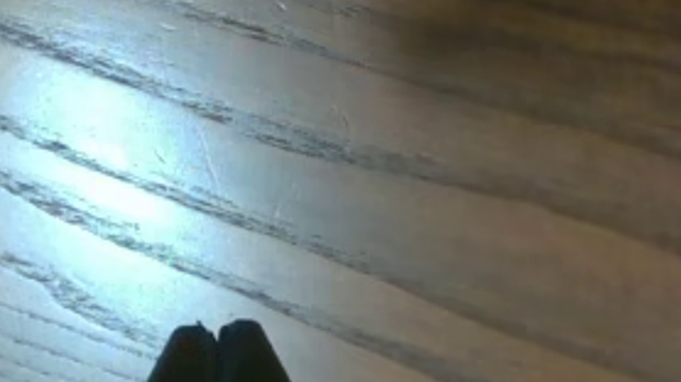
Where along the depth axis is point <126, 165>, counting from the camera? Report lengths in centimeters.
13.8 cm
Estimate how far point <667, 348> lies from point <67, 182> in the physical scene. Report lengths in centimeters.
10.5 cm
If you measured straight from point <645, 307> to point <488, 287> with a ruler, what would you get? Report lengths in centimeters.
2.4 cm
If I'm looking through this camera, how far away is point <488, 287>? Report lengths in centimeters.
14.2 cm
